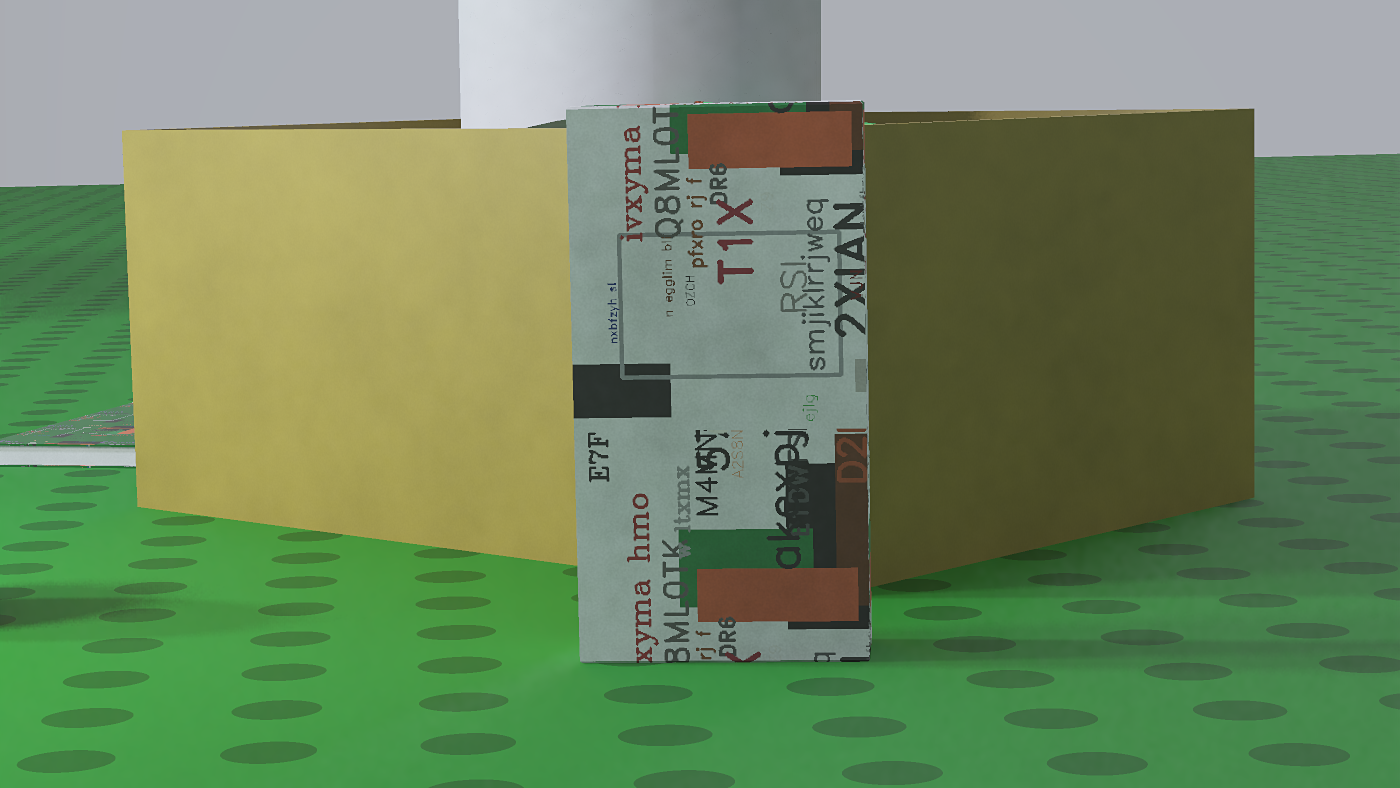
Comparing how far the spot at pixel (1028,394) and the box seen at (720,381) are from the camera, the farther is the spot at pixel (1028,394).
The spot at pixel (316,515) sits 1.232m from the camera.
The spot at pixel (749,524) is at a depth of 0.932m.
The camera is separated from the spot at pixel (876,463) by 1.068m.
Out of the spot at pixel (624,543) and the spot at pixel (1263,295), the one further from the camera is the spot at pixel (1263,295).
